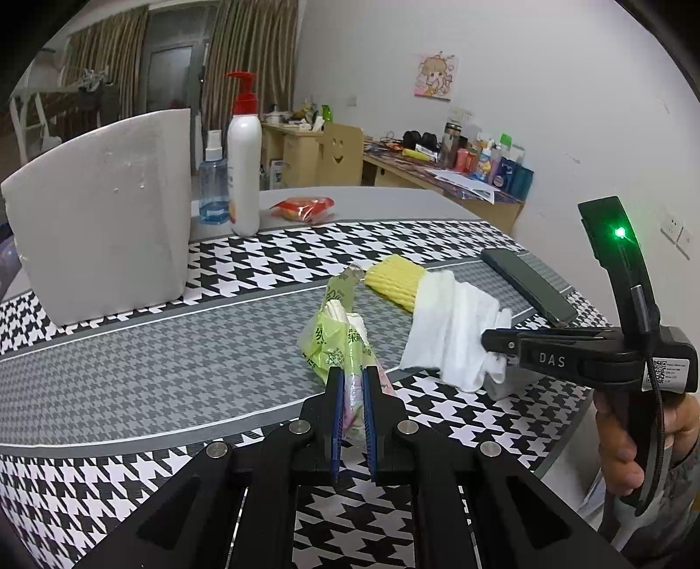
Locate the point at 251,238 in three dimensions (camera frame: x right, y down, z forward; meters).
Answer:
(-0.121, -0.080, 0.302)

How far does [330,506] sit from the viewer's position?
112mm

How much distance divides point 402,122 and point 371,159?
0.83m

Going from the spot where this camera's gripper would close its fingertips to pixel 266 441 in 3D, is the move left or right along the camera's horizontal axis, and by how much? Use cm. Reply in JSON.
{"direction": "left", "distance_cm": 2.6}

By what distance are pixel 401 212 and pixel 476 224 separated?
164 millimetres

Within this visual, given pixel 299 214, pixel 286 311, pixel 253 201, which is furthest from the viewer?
pixel 299 214

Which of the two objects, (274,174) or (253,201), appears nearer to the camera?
(253,201)

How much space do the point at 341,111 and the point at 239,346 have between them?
8.080 ft

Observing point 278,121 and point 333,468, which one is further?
point 278,121

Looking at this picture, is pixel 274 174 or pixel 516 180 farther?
pixel 274 174

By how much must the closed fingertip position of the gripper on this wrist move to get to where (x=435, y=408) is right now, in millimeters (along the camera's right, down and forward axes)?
(57, 36, 38)

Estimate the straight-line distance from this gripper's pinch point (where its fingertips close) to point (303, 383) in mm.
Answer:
53

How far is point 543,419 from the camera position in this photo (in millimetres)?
164

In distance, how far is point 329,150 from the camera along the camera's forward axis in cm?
111.5

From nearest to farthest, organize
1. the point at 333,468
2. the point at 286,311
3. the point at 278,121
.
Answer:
the point at 333,468
the point at 286,311
the point at 278,121

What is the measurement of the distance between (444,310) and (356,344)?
0.409 ft

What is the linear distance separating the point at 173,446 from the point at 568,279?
125.7 centimetres

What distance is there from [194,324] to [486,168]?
1.19 m

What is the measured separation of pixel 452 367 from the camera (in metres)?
0.19

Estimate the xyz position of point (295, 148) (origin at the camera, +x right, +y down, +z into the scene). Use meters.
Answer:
(-0.387, -1.062, 1.580)

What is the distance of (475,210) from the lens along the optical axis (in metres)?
0.79

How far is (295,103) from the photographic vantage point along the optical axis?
2705mm

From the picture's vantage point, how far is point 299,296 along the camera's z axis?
0.771 feet

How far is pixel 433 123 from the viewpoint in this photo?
1224 millimetres

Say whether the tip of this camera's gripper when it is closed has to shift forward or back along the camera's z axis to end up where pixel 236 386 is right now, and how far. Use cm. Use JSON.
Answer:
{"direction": "forward", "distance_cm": 2.8}

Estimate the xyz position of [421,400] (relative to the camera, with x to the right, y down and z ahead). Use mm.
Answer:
(47, 65, 172)

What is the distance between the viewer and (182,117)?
0.579 ft
